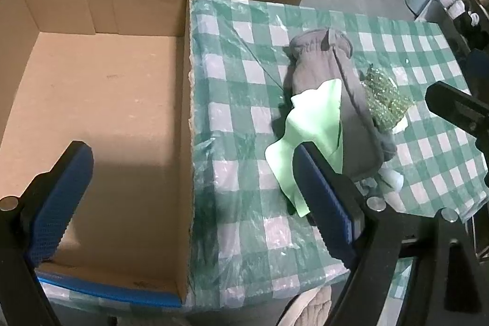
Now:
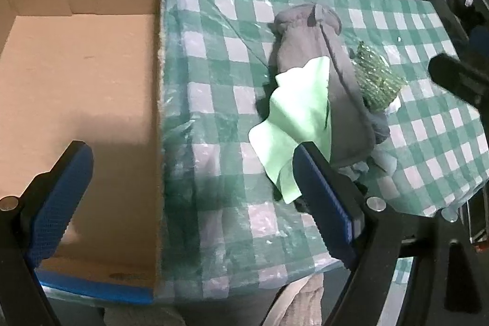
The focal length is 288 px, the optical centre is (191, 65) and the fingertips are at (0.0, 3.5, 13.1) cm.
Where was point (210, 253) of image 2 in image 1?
[228, 264]
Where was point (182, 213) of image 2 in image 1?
[203, 226]
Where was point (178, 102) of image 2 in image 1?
[199, 121]
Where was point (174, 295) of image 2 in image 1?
[192, 304]
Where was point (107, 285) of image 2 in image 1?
[133, 291]
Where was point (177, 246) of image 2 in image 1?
[197, 257]
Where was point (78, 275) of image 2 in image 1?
[106, 282]
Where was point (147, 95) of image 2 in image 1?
[170, 115]
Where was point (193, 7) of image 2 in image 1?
[213, 30]
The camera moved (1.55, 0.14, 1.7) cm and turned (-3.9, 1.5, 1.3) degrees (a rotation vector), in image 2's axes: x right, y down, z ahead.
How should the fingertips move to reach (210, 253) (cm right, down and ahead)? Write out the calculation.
Same point in image 1: (228, 264)
Lens distortion: too large to triangulate
Estimated depth: about 22.4 cm
Right of the camera: about 1.8 cm
Down from the camera: about 17.3 cm
From the fingertips = (right, down, depth) - fingertips = (1.8, 17.3, 22.4) - (0.0, 3.5, 13.1) = (1.8, 13.8, 9.3) cm
Would closing now pinch that exact spot? no
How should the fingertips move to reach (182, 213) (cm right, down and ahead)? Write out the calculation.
Same point in image 1: (203, 226)
Lens distortion: too large to triangulate
Estimated depth: about 24.2 cm
Right of the camera: about -0.8 cm
Down from the camera: about 13.6 cm
From the fingertips = (right, down, depth) - fingertips = (-0.8, 13.6, 24.2) - (0.0, 3.5, 13.1) = (-0.8, 10.1, 11.1) cm
Would closing now pinch that exact spot? no
